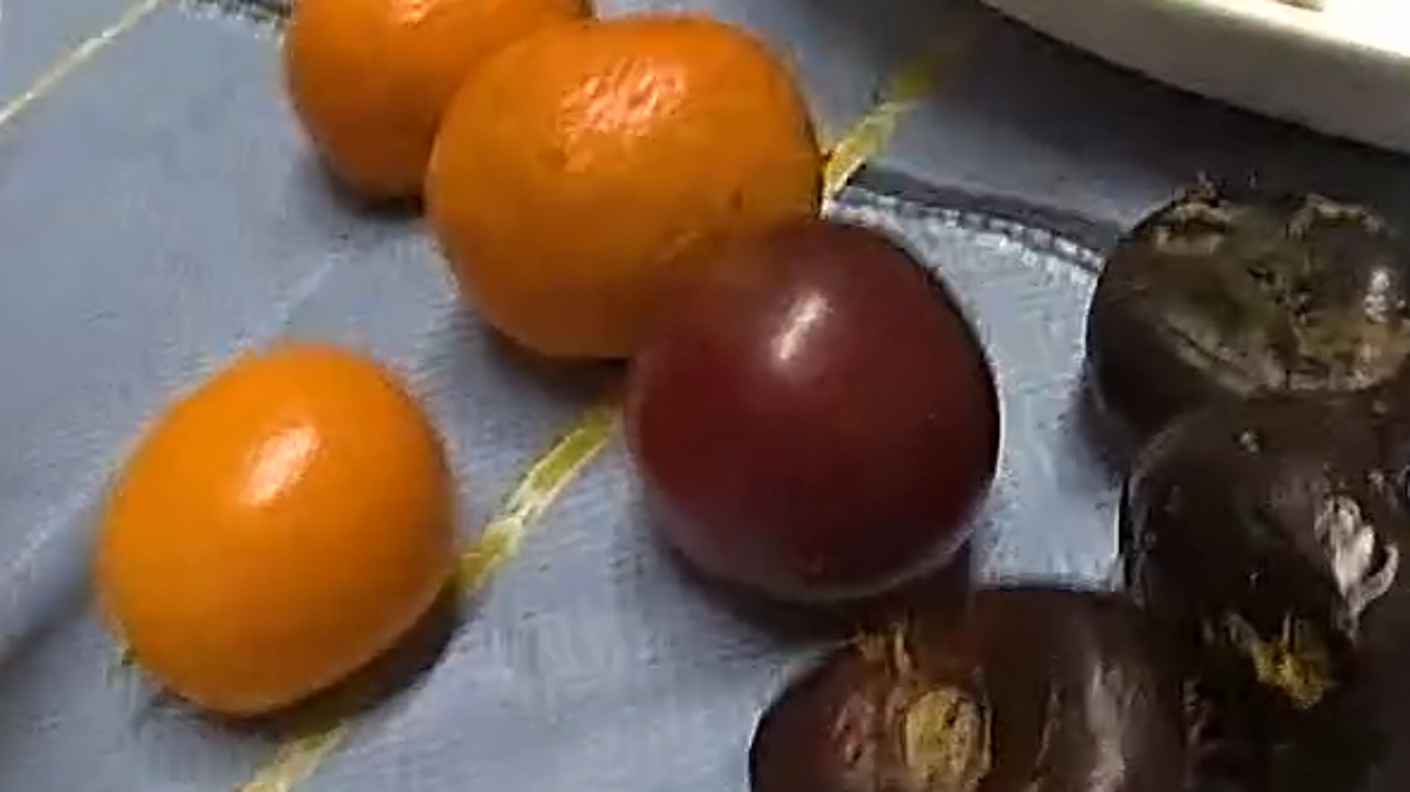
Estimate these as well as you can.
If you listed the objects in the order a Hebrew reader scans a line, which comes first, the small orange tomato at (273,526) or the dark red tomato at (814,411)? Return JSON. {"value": "the dark red tomato"}
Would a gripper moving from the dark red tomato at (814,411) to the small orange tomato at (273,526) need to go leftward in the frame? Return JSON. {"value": "yes"}
